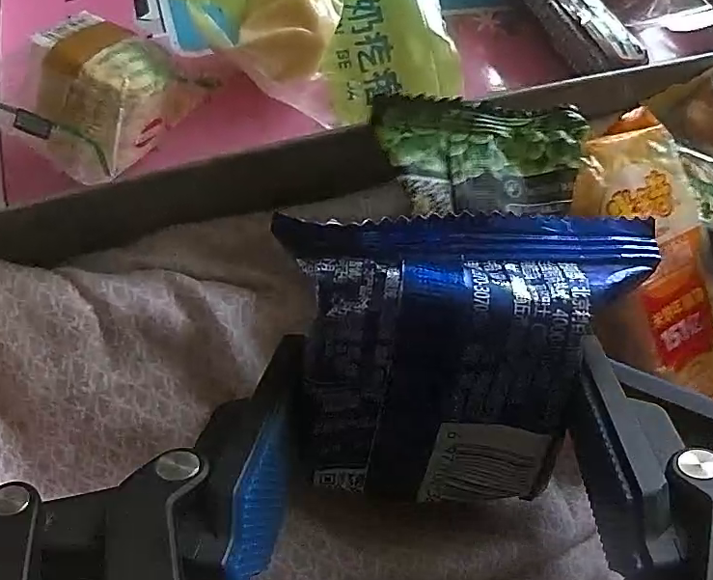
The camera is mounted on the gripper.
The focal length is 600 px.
**What distance separates the blue packet at (458, 357) from the camera?**
9.8 cm.

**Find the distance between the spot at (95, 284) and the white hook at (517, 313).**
Not in view.

